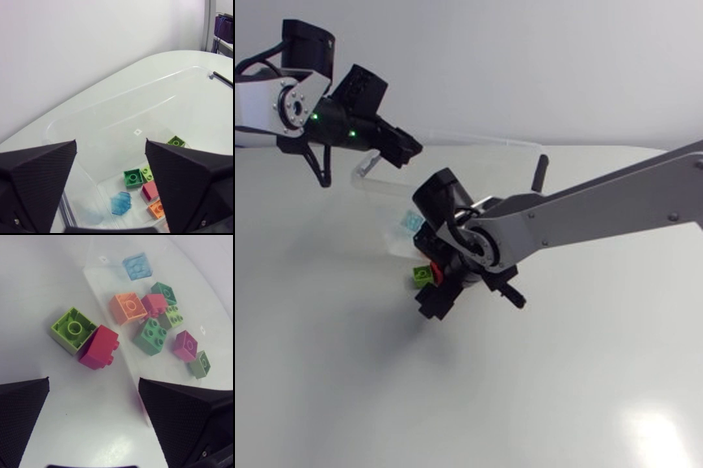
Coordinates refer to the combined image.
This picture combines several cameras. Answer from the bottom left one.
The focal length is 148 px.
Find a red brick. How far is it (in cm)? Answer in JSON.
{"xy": [98, 346], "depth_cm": 12.3}
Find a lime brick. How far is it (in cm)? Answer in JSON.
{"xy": [72, 329], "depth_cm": 14.1}
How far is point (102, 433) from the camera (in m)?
0.129
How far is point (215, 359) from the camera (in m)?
0.235
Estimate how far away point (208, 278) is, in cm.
36.0
